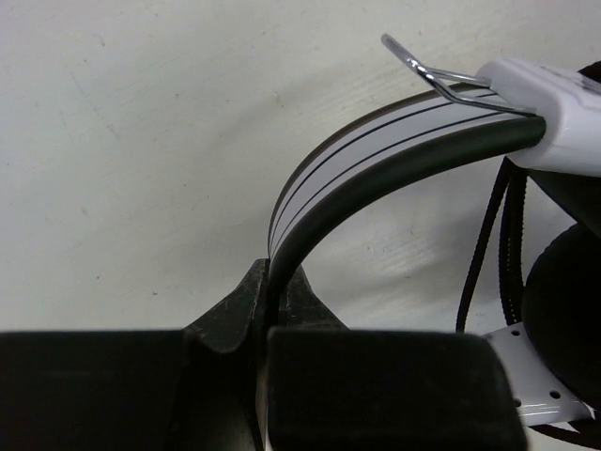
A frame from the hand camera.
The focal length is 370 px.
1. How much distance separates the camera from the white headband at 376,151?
9.9 centimeters
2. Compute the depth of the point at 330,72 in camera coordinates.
24.0 centimeters
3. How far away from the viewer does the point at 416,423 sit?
2.9 centimeters
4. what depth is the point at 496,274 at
25.0 centimeters
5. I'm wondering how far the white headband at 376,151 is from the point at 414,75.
16.5 centimeters
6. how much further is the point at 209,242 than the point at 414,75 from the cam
3.7 centimeters
